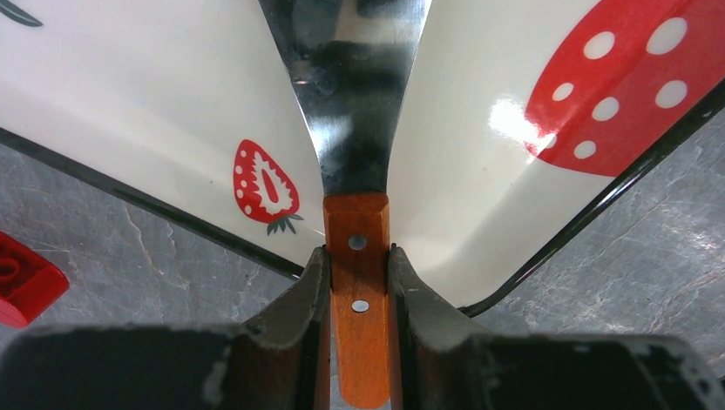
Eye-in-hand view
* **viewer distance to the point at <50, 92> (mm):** 158
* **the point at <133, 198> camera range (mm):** 168
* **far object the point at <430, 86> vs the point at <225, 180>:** point at <225, 180>
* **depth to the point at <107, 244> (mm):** 222
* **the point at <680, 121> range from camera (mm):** 99
